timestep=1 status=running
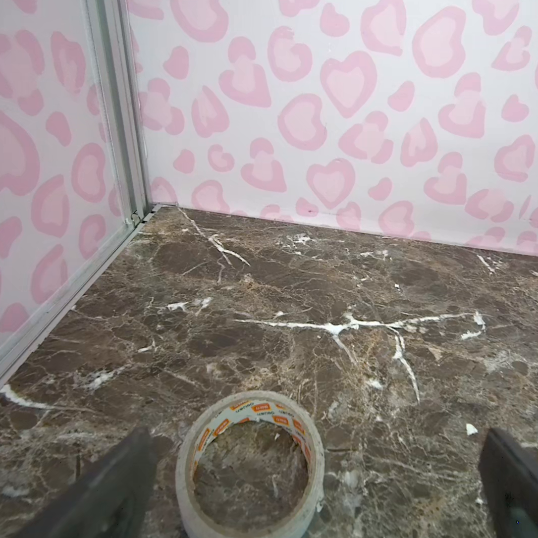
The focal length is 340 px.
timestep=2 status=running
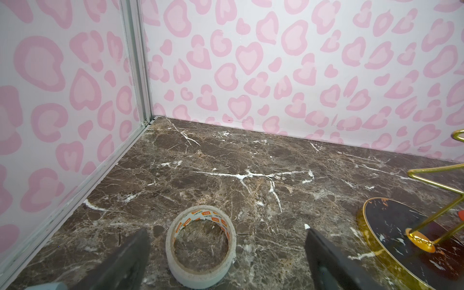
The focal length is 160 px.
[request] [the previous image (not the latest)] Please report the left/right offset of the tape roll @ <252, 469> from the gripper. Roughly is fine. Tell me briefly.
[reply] Best guess: 4 centimetres left.
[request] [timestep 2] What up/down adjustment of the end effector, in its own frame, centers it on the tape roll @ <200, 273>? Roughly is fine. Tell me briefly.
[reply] Move 12 centimetres down.
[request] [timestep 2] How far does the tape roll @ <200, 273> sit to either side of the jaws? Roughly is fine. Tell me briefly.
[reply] That's 3 centimetres left.
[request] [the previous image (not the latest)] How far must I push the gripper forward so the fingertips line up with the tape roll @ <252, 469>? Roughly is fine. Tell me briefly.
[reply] Roughly 9 centimetres.
